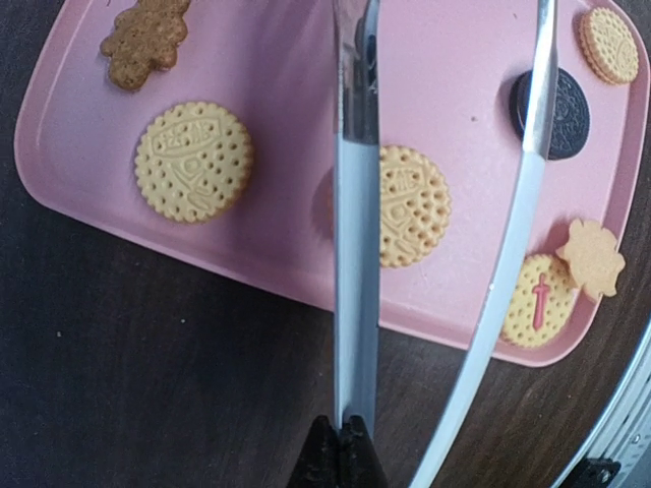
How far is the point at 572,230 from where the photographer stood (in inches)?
5.51

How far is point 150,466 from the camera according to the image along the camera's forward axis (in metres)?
0.15

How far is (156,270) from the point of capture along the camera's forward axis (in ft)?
0.45

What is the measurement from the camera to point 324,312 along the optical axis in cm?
14.6

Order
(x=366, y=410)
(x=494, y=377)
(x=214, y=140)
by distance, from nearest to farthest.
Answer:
1. (x=366, y=410)
2. (x=214, y=140)
3. (x=494, y=377)

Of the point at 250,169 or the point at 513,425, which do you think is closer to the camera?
the point at 250,169

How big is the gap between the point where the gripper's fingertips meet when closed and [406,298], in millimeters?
69

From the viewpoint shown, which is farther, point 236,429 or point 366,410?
point 236,429

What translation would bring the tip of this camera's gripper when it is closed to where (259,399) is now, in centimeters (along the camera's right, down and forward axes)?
(-3.7, 1.6, 5.8)

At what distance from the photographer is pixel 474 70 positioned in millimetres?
131

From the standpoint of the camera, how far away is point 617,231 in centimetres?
14.4

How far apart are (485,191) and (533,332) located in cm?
7.5

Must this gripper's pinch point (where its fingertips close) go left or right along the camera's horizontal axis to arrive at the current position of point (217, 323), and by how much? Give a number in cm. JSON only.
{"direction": "left", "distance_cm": 5.3}

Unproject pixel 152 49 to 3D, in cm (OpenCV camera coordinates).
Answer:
(-7.4, -8.3, 10.8)

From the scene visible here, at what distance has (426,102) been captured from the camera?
0.431 ft

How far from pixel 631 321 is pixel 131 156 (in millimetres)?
305

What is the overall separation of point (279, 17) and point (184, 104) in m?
0.05

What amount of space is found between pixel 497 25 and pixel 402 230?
114 millimetres

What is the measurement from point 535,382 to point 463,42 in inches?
7.30

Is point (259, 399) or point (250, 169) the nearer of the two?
point (250, 169)

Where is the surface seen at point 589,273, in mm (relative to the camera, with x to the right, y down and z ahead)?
(123, 9, 134)

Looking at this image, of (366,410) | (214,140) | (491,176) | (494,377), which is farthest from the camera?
(494,377)

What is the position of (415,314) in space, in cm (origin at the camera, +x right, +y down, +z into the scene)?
(3.6, 2.6, 14.7)

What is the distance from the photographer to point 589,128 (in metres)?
0.13

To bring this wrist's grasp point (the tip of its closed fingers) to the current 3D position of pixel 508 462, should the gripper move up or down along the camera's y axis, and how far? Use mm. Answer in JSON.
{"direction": "down", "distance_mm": 83}

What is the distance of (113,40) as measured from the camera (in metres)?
0.10

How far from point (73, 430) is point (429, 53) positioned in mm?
276
